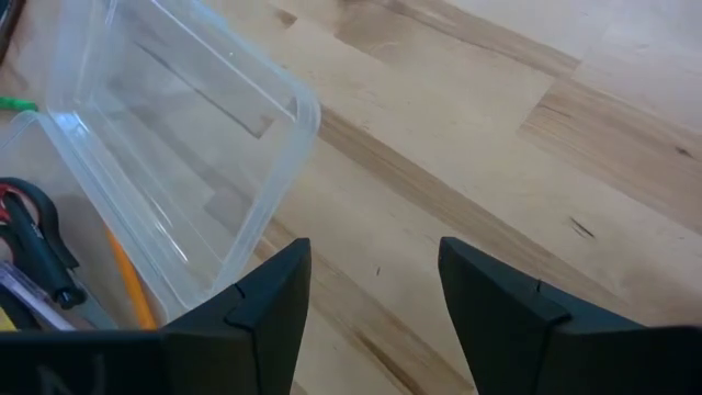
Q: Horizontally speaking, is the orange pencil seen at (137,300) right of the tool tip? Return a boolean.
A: false
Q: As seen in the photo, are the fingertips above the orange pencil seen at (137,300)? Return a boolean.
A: True.
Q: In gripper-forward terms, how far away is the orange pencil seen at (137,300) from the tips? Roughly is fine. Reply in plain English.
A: The along-axis distance from the fingertips to the orange pencil seen at (137,300) works out to 9 cm.
